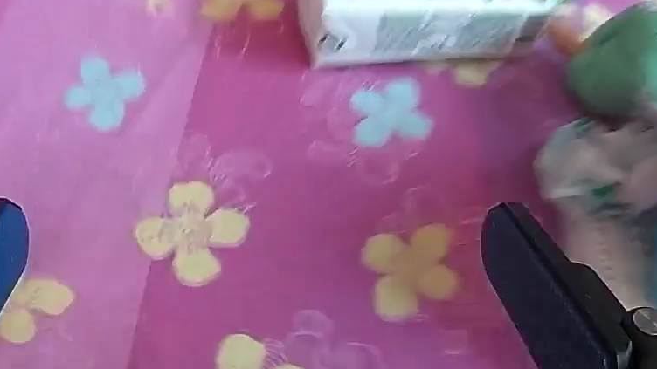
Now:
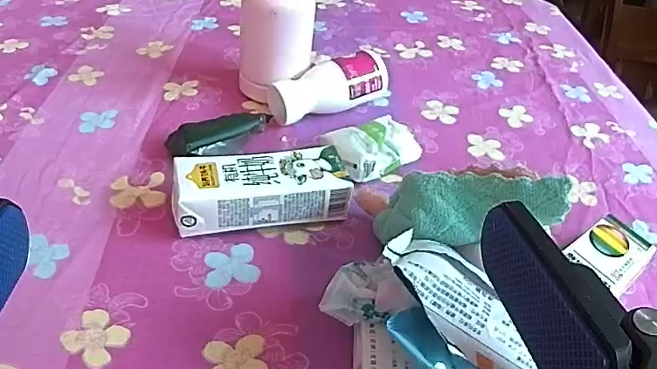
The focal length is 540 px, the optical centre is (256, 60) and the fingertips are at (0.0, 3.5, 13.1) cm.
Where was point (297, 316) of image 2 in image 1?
[488, 196]
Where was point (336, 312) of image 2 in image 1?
[564, 199]
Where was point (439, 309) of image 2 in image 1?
out of view
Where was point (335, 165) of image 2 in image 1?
out of view
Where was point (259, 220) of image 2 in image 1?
[429, 47]
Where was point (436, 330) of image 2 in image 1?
out of view
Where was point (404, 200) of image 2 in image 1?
[625, 41]
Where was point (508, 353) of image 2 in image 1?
out of view
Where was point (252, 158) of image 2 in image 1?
out of view
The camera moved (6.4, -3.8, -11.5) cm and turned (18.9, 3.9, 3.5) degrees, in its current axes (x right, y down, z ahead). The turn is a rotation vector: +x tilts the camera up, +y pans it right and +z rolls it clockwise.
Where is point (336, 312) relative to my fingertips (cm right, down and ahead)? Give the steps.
In image 1: (564, 199)
Lens distortion: too large to triangulate
Depth: about 26.7 cm
Right of the camera: about 4.4 cm
Down from the camera: about 13.7 cm
Offset = (right, down, depth) - fingertips = (4.4, 13.7, 26.7) - (0.0, 3.5, 13.1) = (4.4, 10.2, 13.6) cm
Between the fingers? no
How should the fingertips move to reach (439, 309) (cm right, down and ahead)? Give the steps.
In image 1: out of view, so can't triangulate
Depth: about 22.3 cm
Right of the camera: about 8.6 cm
Down from the camera: about 11.7 cm
Offset = (right, down, depth) - fingertips = (8.6, 11.7, 22.3) - (0.0, 3.5, 13.1) = (8.6, 8.2, 9.2) cm
Between the fingers? no
